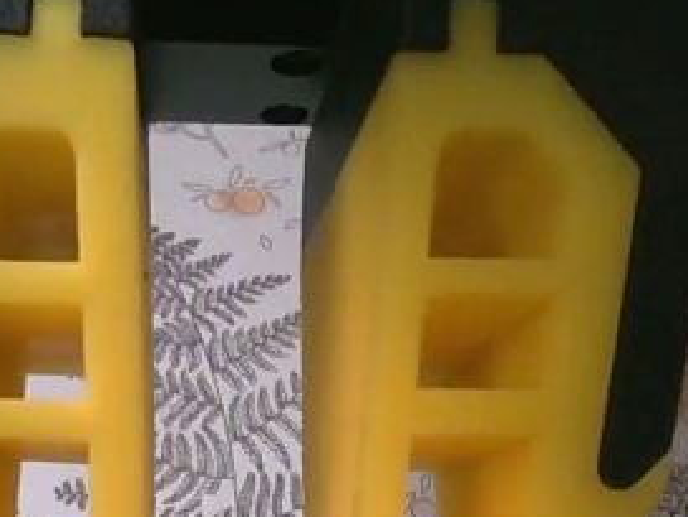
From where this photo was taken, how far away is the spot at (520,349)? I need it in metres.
0.086 m
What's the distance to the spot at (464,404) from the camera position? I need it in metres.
0.082 m
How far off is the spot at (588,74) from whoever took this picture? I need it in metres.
0.081 m
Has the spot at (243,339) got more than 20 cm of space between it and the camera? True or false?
true
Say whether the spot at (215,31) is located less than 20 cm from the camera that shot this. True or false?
true
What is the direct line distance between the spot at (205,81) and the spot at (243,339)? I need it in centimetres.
18.5 cm
